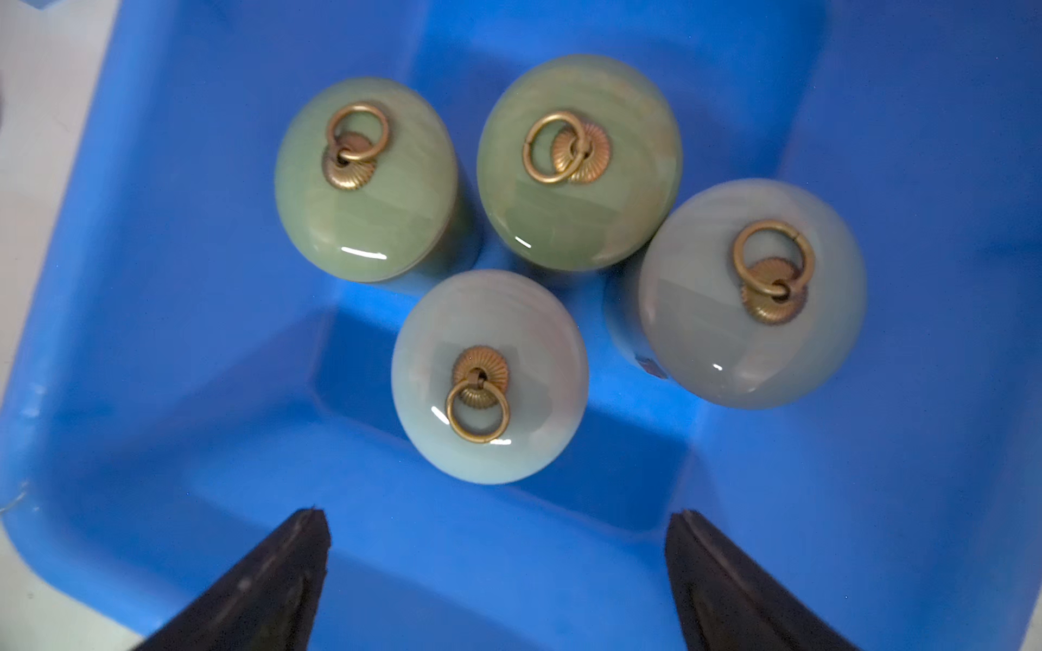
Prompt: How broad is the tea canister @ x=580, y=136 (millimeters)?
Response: roughly 78 millimeters

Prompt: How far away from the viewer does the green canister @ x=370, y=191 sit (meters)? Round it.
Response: roughly 0.15 meters

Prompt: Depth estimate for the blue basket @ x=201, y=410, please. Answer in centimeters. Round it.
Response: roughly 18 centimeters

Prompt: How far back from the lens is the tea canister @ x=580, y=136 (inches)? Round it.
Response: roughly 5 inches

